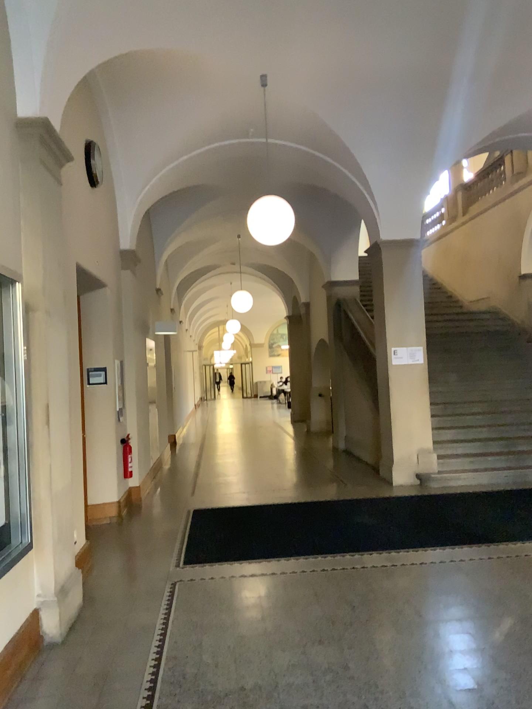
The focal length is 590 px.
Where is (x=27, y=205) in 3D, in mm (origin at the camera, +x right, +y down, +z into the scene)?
(-1482, -887, 3693)

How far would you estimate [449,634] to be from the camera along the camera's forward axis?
11.4ft

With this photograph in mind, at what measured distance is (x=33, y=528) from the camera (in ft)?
10.8

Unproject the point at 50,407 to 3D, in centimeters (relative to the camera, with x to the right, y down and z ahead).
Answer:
(-136, 38, 373)

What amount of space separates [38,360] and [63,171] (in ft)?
4.80

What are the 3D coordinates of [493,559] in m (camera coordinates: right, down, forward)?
(1.82, 1.69, 4.70)

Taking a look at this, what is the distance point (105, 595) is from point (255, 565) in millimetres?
1200

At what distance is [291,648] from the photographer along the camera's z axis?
133 inches

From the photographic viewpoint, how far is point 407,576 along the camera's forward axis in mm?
4426

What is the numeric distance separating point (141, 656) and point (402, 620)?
159 centimetres

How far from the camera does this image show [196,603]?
4055mm

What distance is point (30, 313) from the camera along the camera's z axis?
140 inches

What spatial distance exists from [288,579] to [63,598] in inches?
64.0

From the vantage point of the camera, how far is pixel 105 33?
4.31 m

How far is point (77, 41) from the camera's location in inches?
163

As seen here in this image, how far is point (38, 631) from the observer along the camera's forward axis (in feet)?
11.6
